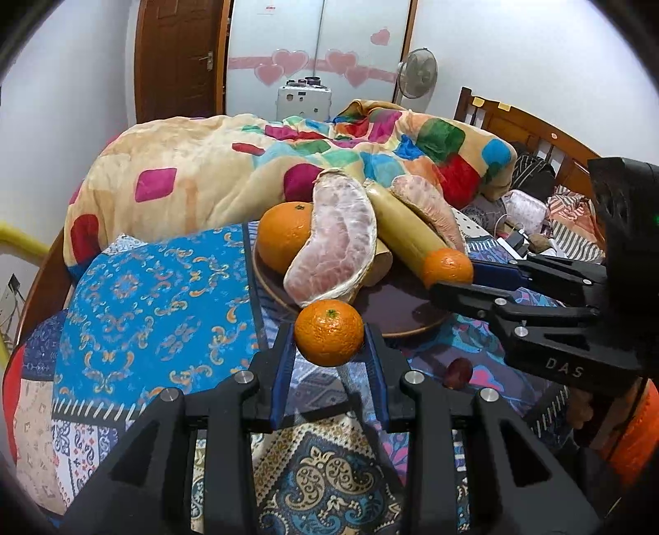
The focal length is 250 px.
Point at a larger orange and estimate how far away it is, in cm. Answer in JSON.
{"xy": [284, 237], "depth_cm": 17.8}
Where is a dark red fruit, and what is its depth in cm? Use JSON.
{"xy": [457, 373], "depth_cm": 14.2}
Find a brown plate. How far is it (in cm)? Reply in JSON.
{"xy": [396, 319], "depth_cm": 18.1}
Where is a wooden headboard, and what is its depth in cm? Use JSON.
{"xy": [527, 128], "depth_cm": 91.0}
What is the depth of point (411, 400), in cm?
6.8
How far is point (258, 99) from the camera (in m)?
1.590
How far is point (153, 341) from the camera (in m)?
0.151
